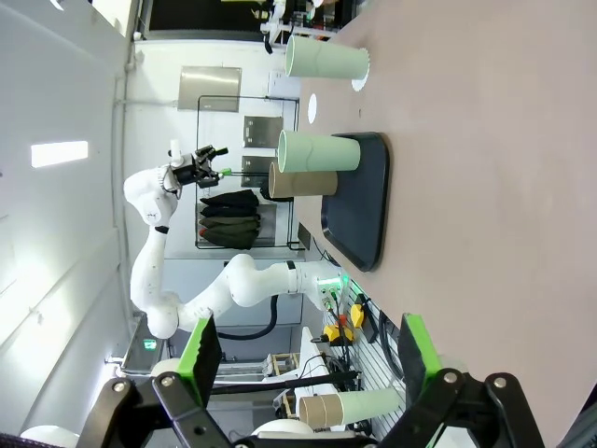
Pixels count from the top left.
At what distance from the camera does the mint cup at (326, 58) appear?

about 586 mm

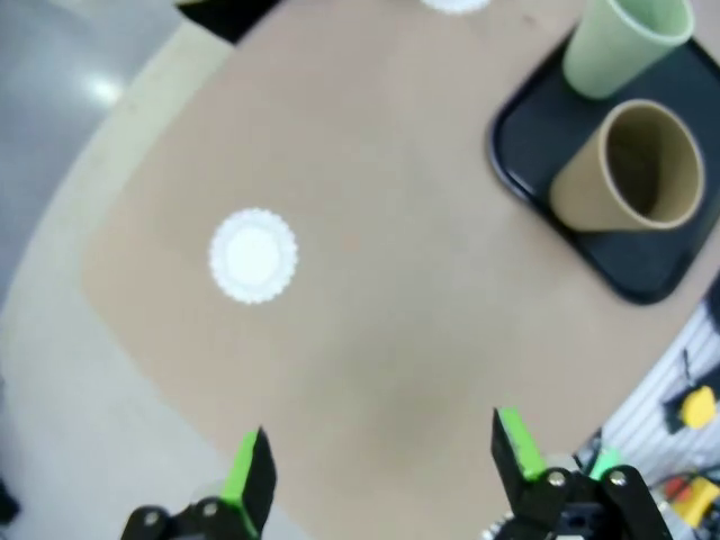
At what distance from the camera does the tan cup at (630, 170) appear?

about 300 mm

